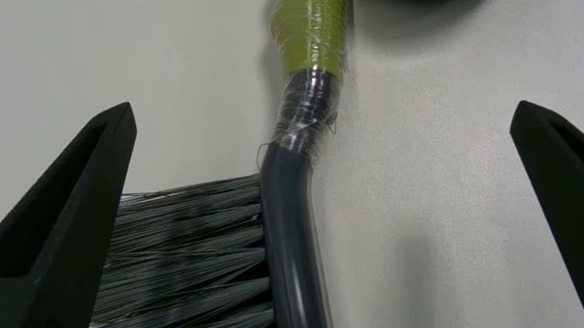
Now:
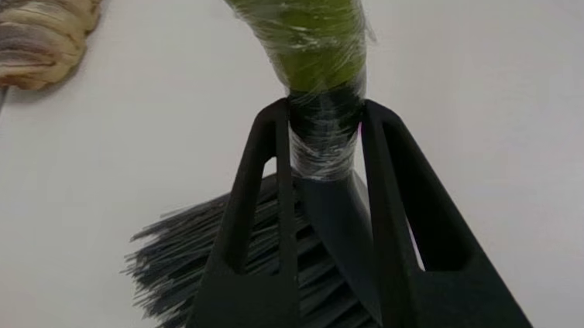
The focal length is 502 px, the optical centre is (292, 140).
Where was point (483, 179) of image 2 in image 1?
[206, 128]
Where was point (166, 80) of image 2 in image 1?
out of view
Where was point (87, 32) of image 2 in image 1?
out of view
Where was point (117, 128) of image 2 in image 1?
out of view
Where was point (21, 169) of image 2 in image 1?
out of view
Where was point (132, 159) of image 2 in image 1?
out of view
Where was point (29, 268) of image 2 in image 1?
out of view
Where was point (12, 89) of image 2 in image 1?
out of view
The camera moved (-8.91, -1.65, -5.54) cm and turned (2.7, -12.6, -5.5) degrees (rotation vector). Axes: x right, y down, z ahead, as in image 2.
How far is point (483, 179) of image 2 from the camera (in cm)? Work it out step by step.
In image 1: (206, 128)
Lens distortion: small
With the camera's turn undone = (206, 128) rotated by (-2.7, 12.6, 5.5) degrees = (317, 149)
Parallax in x = 317 − 483 = -166 px
Pixels from centre = 317 − 292 = 25 px
Depth = (focal length × move right − pixels from centre × move ahead) / parallax = (502 × (-8.91) − 25 × (-5.54)) / (-166) = (-4472.82 − (-138.5)) / (-166) = -4334.32 / (-166) = 26.1 cm
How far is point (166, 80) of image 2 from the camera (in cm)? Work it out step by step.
In image 1: out of view, so can't triangulate
Depth by eye ≈ 34.4 cm
